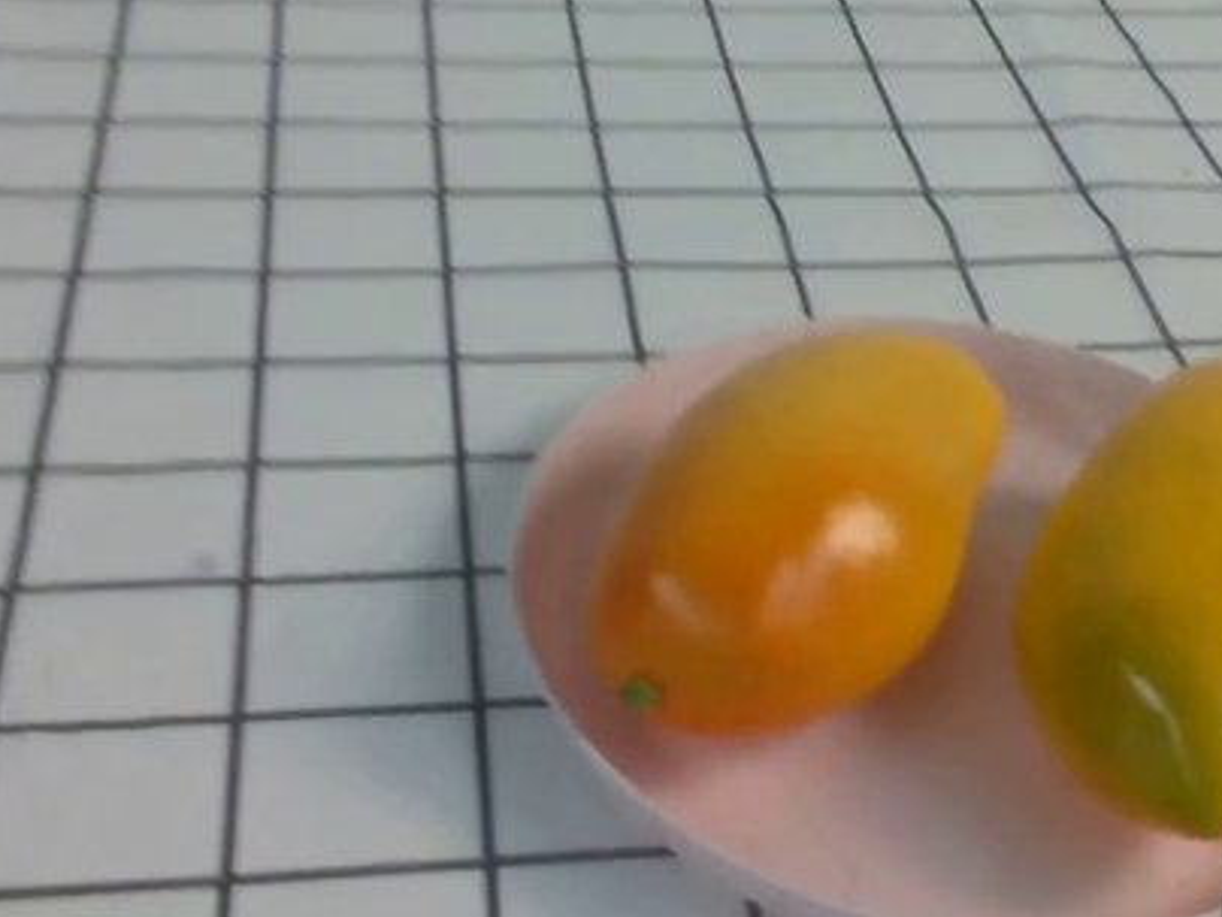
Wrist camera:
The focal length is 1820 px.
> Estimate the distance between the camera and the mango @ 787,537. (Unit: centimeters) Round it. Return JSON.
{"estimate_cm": 34}
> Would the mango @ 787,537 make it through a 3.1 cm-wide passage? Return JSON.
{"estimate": false}
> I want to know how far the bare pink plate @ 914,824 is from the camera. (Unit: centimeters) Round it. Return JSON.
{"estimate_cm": 35}
